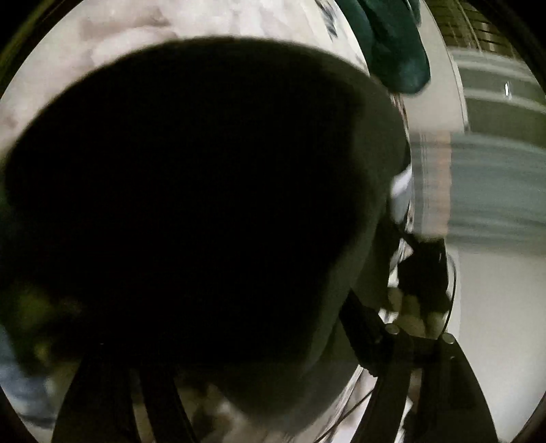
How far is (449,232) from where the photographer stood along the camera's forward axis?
3.884ft

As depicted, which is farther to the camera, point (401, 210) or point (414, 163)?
point (414, 163)

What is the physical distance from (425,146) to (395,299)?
4.245ft

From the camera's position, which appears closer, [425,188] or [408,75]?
[408,75]

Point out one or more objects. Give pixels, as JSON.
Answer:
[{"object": "black garment", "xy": [204, 204]}, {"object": "pale patterned bedspread", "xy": [143, 30]}]

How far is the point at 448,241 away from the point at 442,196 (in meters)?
0.385

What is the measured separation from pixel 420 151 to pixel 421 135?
11.4cm

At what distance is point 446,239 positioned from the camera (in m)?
1.223

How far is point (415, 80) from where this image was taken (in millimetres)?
302

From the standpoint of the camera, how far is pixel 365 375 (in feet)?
1.698

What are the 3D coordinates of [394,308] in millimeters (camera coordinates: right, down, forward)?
(180, 117, 261)

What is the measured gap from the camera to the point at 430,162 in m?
1.066

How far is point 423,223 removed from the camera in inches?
51.50

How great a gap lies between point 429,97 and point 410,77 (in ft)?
3.487

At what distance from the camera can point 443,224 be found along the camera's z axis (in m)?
1.199

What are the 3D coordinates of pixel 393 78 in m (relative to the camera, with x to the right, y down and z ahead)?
(0.255, -0.324, 0.301)

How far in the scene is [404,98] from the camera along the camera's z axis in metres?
0.975
